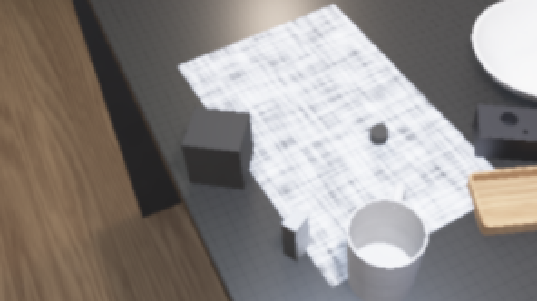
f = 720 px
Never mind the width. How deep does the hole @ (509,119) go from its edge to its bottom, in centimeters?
Approx. 1.5 centimetres.
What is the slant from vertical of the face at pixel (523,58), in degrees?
Approx. 90 deg.
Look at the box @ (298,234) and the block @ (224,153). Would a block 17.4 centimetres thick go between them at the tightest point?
No.
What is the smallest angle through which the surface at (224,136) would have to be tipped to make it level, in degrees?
Approx. 0 deg.
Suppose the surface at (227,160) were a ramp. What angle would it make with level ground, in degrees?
Approx. 89 deg.
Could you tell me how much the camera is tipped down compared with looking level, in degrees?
Approx. 51 deg.
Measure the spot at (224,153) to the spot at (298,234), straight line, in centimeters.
Approx. 11.3 centimetres.
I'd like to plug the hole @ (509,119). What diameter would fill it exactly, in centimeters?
Approx. 2.0 centimetres.
